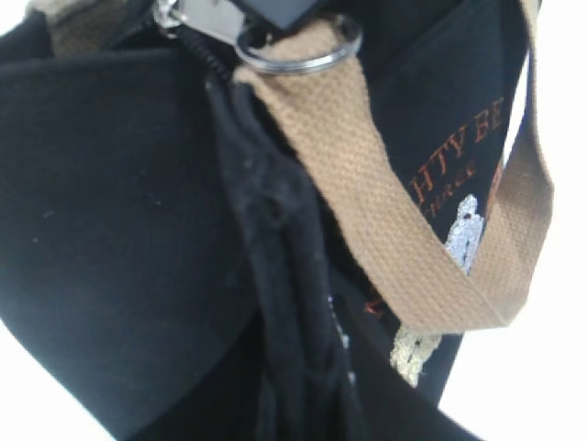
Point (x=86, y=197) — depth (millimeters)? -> 105 millimeters
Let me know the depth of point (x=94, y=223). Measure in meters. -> 0.109 meters
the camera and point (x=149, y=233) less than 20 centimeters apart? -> yes
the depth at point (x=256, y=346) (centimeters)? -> 8.9 centimeters
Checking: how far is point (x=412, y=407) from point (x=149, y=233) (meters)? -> 0.073 meters
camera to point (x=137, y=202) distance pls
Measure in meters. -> 0.108 meters
